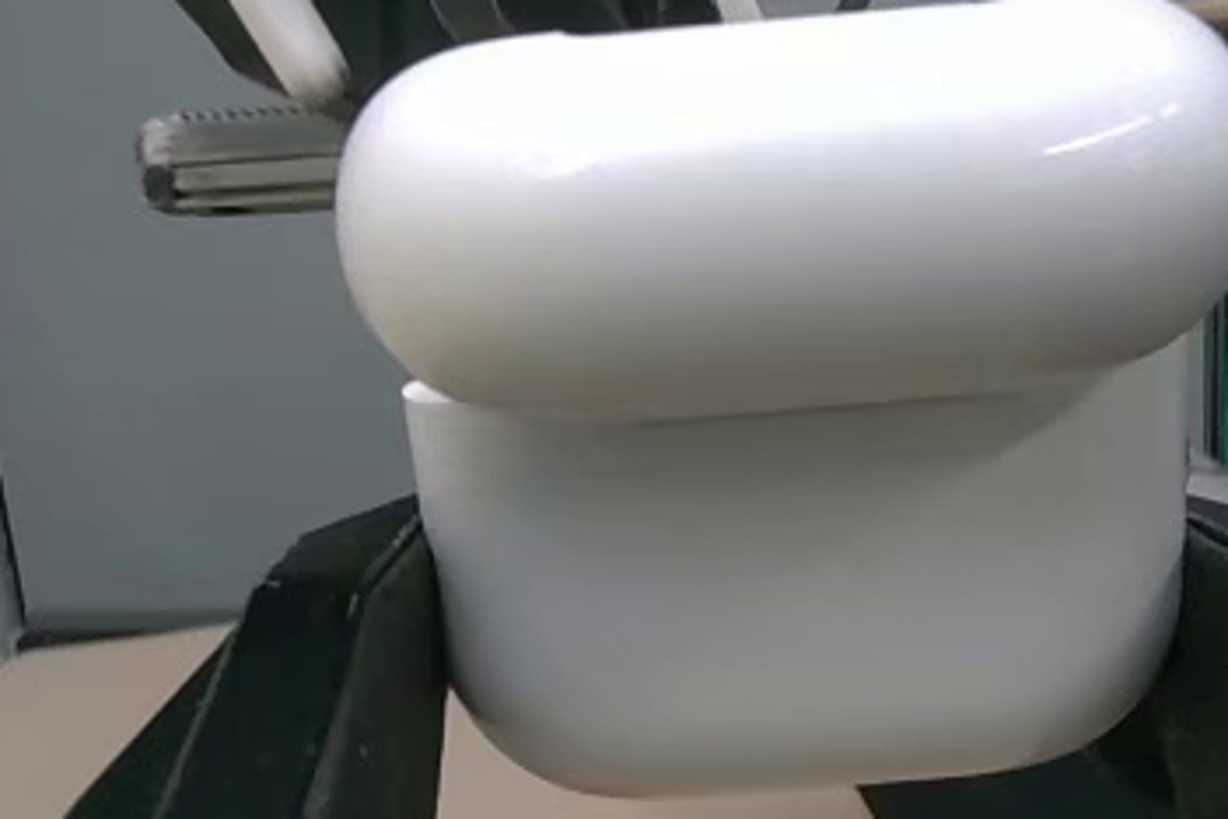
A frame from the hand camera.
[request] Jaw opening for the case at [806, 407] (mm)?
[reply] roughly 48mm
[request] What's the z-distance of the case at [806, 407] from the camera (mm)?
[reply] roughly 79mm
